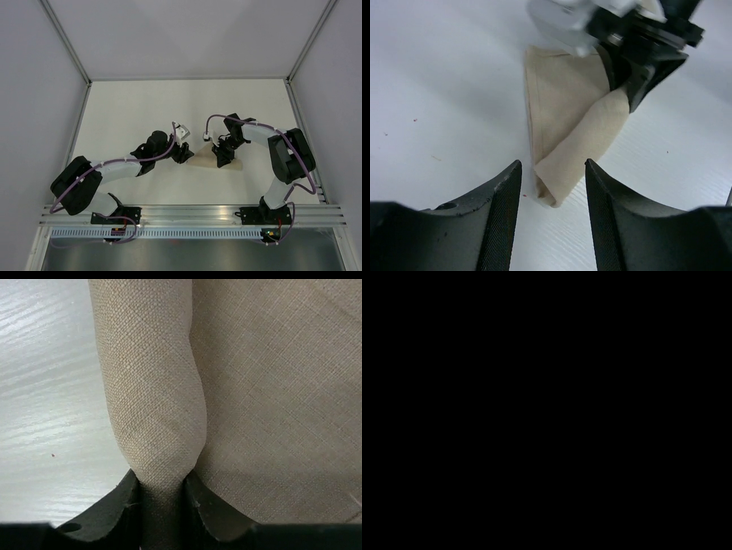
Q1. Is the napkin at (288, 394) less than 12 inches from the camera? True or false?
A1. true

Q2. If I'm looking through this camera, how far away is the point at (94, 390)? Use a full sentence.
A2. The distance from the camera to the point at (94, 390) is 6.3 inches.

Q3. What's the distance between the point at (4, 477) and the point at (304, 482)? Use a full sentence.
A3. The point at (4, 477) and the point at (304, 482) sit about 7.7 inches from each other.

